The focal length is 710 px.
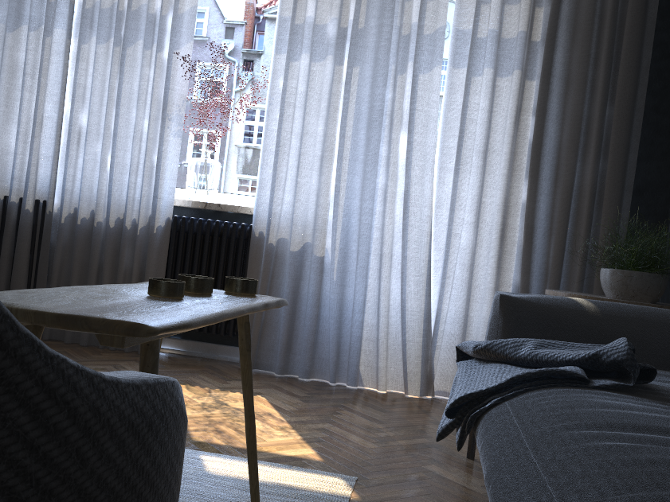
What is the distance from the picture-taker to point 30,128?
3861 millimetres

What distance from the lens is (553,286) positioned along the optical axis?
336 cm

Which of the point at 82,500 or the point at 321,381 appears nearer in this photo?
the point at 82,500

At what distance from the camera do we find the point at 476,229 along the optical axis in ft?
11.2

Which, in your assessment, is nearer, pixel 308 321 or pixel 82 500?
pixel 82 500

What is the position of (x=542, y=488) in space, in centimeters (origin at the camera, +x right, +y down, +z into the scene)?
(30, 35, 102)

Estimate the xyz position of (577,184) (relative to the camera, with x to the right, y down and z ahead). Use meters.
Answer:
(1.16, -0.32, 3.39)

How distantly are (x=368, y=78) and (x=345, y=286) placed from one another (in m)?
1.05

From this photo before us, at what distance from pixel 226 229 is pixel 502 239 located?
1395mm

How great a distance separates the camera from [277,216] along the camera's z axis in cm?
356

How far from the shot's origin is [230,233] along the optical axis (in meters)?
3.71

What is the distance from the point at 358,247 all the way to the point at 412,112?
27.9 inches

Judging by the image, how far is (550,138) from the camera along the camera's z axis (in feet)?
11.2

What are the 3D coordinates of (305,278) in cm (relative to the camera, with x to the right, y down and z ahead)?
(-15, 14, 358)

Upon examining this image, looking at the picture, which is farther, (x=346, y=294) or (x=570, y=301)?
(x=346, y=294)

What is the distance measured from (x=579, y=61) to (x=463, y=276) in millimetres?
1155

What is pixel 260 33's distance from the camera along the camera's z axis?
404cm

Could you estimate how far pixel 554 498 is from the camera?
3.16 feet

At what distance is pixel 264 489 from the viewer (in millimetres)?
1874

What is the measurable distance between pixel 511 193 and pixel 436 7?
982mm

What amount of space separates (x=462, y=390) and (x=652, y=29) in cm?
240

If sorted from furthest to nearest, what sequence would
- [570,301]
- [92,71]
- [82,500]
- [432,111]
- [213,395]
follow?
1. [92,71]
2. [432,111]
3. [213,395]
4. [570,301]
5. [82,500]

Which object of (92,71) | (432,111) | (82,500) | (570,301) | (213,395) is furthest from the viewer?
(92,71)
